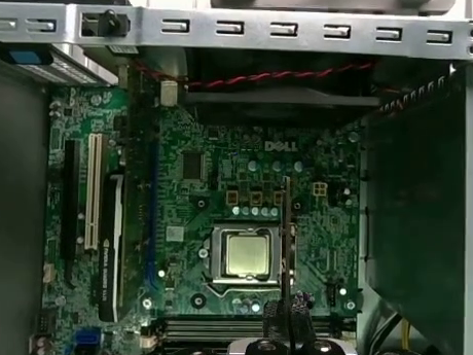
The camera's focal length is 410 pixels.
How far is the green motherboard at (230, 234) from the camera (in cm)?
31.9
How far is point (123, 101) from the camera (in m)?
0.318
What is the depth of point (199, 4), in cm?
33.7
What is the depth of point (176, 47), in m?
0.168
